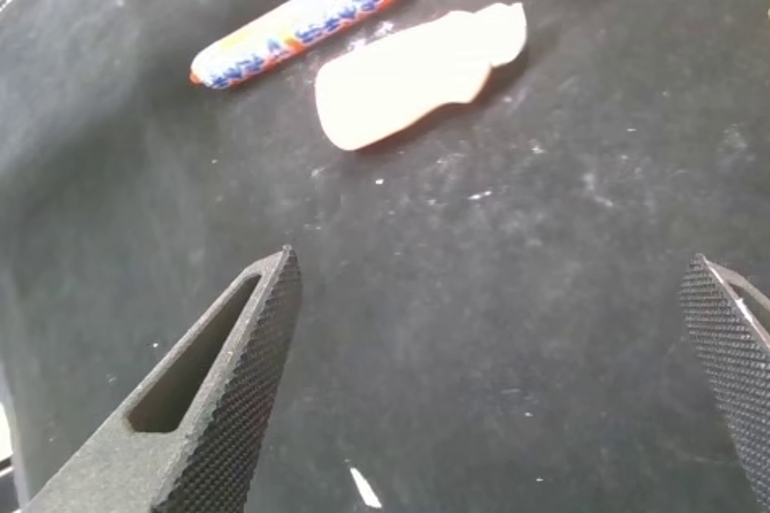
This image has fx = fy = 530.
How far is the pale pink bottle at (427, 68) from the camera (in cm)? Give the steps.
Physical size ≈ 12.1 cm
Endpoints: (318, 115), (526, 26)
Apparent size = √((526 − 318)² + (115 − 26)²) = 226 px
Depth = focal length × physical size / apparent size = 530 × 12.1 / 226 = 28.4 cm
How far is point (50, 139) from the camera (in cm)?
44.2
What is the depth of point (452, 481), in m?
0.221
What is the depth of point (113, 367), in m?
0.320
